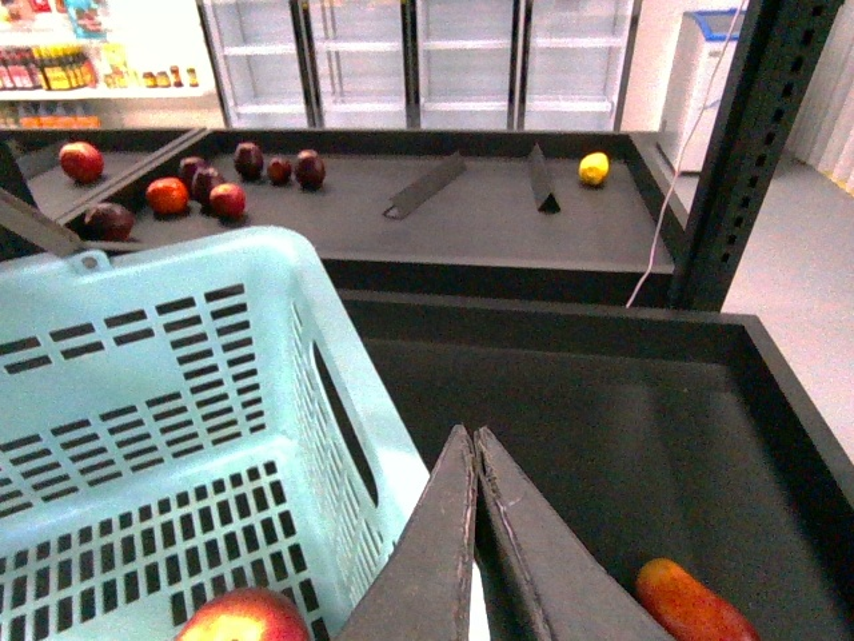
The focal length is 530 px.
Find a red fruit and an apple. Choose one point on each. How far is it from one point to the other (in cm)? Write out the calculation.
Red fruit: at (82, 160), depth ~ 141.1 cm
Apple: at (310, 172), depth ~ 137.0 cm
Gap across the image ~ 62.6 cm
Depth gap = 141.1 - 137.0 = 4.1 cm
Straight-line distance = sqrt(gap across the image**2 + depth gap**2) = sqrt(62.6**2 + 4.1**2) = 62.7 cm
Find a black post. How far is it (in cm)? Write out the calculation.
Location: (783, 32)
Edge pixels: (713, 135), (778, 161)
Size in pixels = sqrt((778 - 713)**2 + (161 - 135)**2) = 70 px
True size ~ 7.9 cm
Depth = focal length * true size / size in pixels = 530 * 7.9 / 70 = 59.8 cm
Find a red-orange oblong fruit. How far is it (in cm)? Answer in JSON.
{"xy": [689, 610], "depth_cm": 43.7}
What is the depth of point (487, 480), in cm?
8.2
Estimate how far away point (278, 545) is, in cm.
39.0
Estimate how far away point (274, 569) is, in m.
0.379
